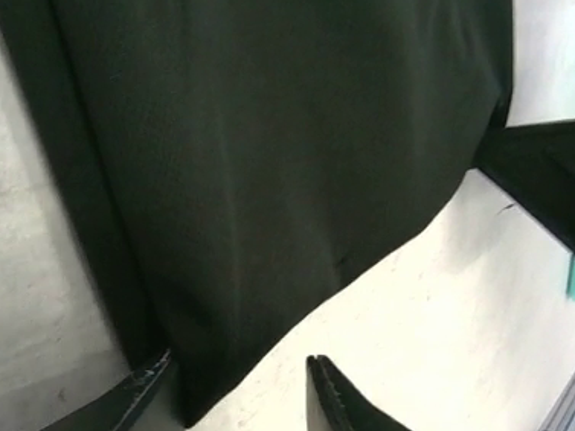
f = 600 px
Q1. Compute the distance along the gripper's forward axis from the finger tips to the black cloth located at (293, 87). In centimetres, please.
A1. 6.7 centimetres.

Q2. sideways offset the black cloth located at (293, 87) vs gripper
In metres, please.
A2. Right by 0.012 metres.

